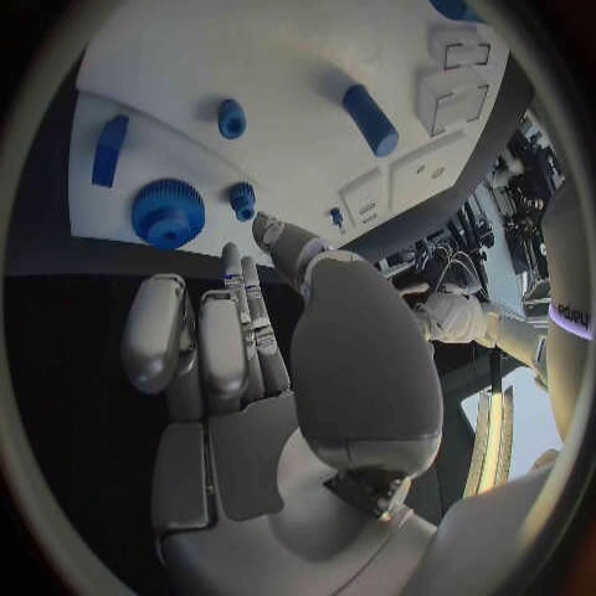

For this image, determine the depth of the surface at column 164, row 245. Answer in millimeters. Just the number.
114
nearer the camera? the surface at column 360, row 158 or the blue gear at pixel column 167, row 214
blue gear at pixel column 167, row 214
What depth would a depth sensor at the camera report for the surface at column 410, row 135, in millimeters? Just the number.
114
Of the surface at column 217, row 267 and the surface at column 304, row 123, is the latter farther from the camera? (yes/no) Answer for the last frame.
no
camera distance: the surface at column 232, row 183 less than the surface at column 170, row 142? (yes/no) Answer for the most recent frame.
no
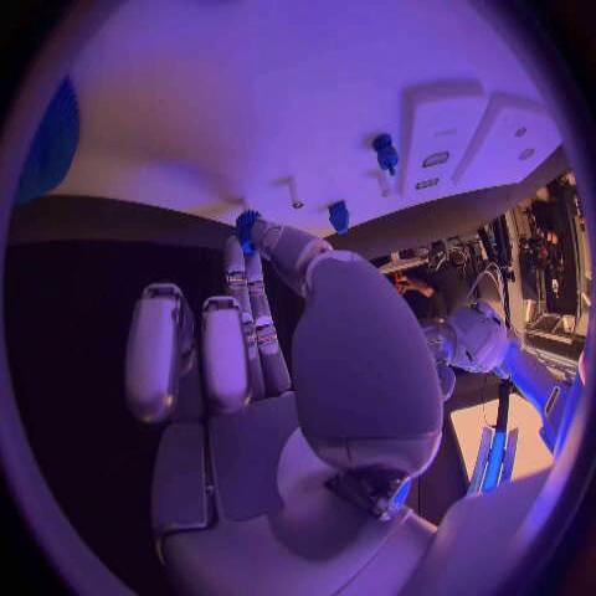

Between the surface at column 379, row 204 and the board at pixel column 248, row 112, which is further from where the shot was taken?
surface at column 379, row 204
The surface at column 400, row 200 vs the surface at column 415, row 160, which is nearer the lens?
surface at column 415, row 160
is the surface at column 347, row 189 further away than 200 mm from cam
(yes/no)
no
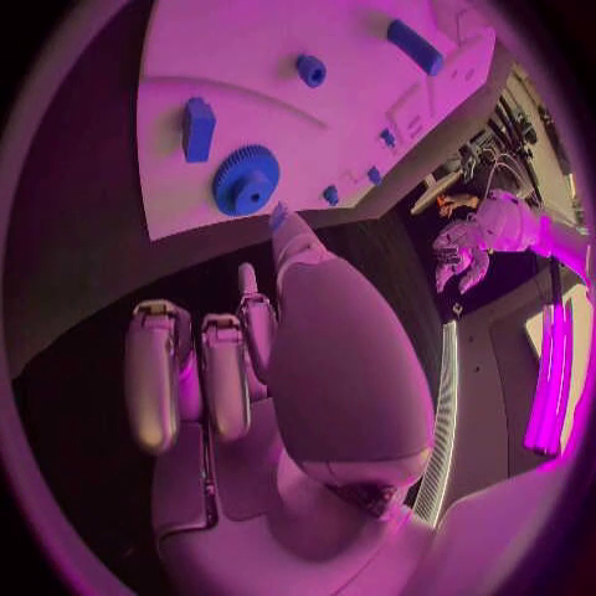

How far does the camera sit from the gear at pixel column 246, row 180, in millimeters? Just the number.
116
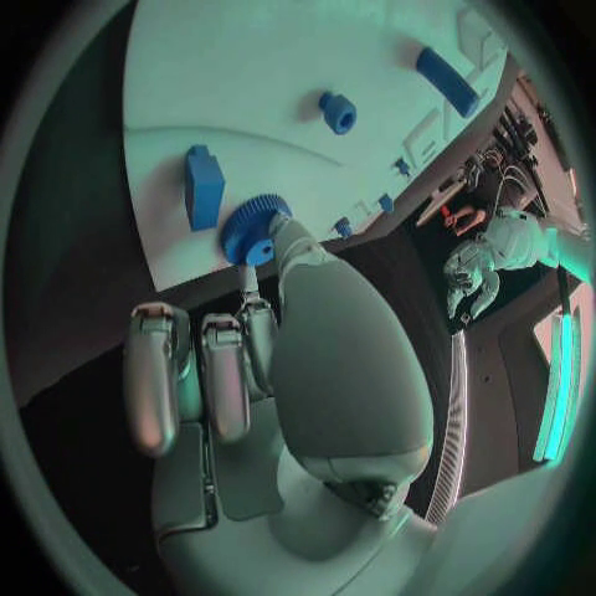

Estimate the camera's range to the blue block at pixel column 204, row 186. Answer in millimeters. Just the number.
51
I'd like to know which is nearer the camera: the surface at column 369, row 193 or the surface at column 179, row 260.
surface at column 179, row 260
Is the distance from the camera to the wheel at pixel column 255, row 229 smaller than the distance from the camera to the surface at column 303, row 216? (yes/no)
yes
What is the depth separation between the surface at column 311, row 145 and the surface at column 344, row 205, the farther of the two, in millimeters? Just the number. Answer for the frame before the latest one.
188
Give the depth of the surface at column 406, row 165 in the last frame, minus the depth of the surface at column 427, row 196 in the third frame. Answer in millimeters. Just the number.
-969
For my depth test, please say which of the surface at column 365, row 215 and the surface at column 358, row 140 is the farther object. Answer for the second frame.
surface at column 365, row 215
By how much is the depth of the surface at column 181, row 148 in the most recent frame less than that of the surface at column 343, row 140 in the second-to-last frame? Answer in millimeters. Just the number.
100
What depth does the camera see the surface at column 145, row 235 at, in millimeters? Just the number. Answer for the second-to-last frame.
112
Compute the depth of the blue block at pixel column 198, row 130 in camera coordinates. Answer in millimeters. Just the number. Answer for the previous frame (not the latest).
56
